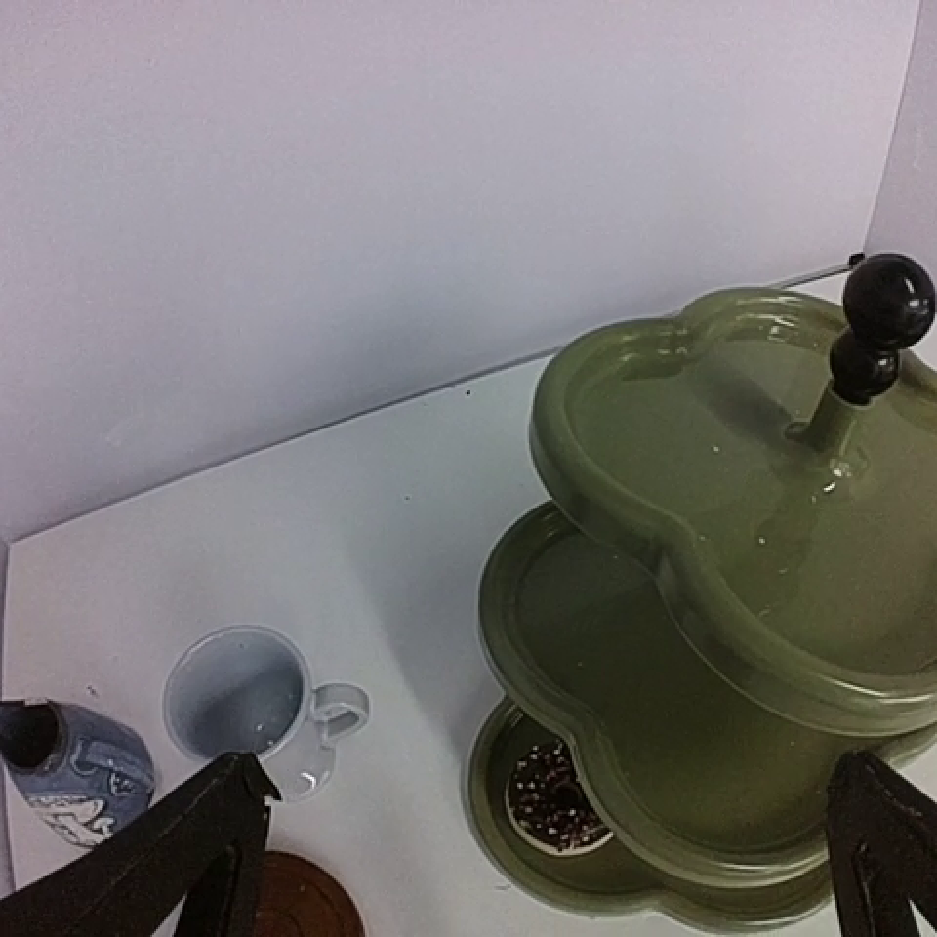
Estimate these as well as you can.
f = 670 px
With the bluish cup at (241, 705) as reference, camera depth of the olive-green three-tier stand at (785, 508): closer.
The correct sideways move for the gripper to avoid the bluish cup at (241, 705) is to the right.
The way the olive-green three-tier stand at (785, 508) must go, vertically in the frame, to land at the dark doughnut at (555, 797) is down.
